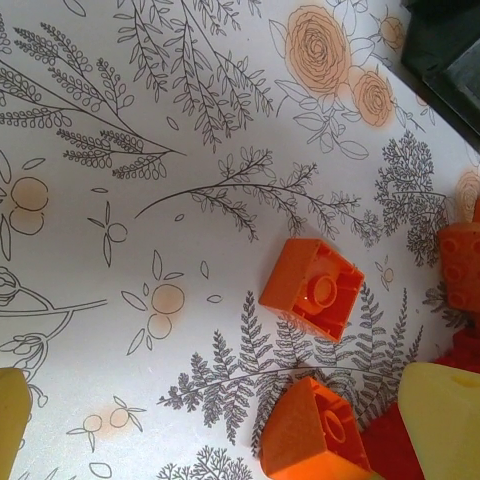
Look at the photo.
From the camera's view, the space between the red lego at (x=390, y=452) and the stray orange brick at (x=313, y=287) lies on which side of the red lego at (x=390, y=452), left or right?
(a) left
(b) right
(a)

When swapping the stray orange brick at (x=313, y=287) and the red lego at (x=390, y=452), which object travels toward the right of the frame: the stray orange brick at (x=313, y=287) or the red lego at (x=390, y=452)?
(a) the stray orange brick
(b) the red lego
(a)

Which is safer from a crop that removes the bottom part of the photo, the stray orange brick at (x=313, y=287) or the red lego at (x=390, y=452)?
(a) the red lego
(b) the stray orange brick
(b)

